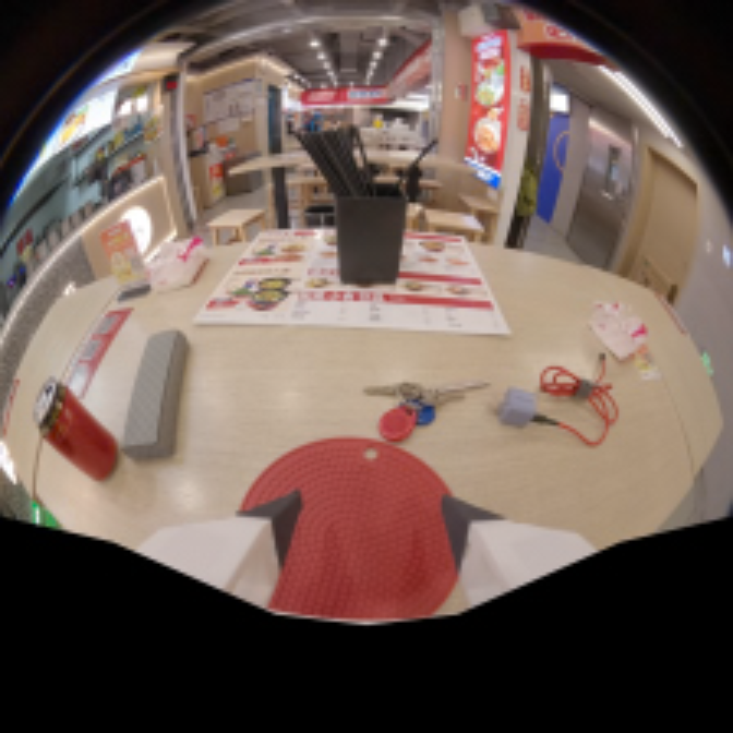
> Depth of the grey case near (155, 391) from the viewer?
9.2 in
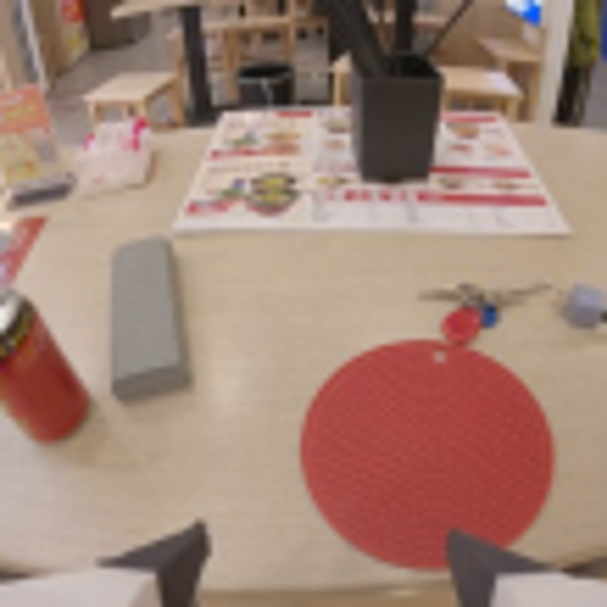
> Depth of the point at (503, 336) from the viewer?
14.9 in
